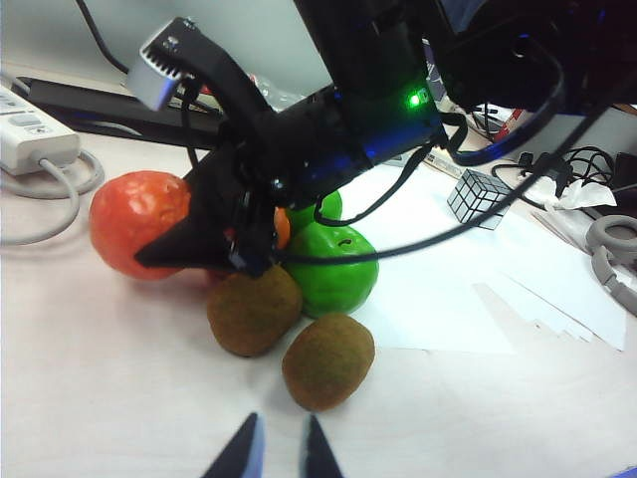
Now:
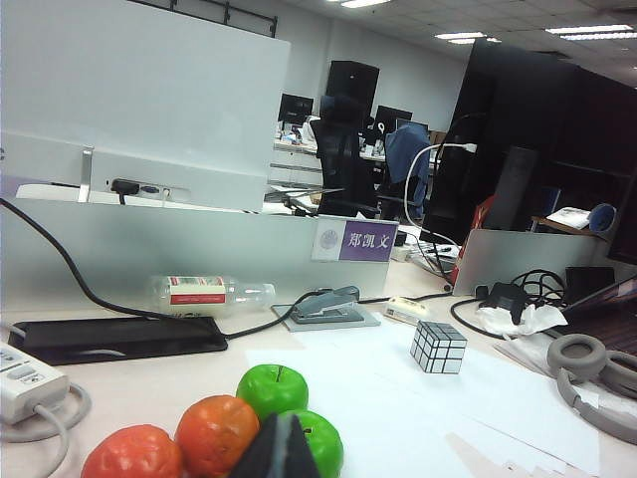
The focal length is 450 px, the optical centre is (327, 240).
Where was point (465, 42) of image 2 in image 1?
out of view
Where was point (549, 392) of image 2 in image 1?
[583, 267]
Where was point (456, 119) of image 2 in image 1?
out of view
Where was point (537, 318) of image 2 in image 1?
[583, 194]
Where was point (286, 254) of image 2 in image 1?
hidden
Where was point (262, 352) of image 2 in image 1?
hidden
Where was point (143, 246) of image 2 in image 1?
[169, 15]
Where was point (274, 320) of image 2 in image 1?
hidden
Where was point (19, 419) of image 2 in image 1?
[22, 171]
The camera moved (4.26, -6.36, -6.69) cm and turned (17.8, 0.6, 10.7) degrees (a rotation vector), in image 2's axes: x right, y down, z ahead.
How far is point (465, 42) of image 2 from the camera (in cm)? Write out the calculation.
In image 1: out of view, so can't triangulate
Estimated depth: about 609.5 cm
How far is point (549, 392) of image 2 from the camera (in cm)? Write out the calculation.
In image 1: (583, 267)
Lens distortion: small
Corrected for the turn = (583, 267) rotated by (-17.8, -0.6, -10.7) degrees = (604, 361)
Shift in x = 604 - 549 = 55 px
Pixels from centre = 604 - 327 = 277 px
Depth = (focal length * move right - pixels from centre * move ahead) / shift = (450 * 4.26 - 277 * (-6.69)) / 55 = (1917 - (-1853.13)) / 55 = 3770.13 / 55 = 68.5 cm
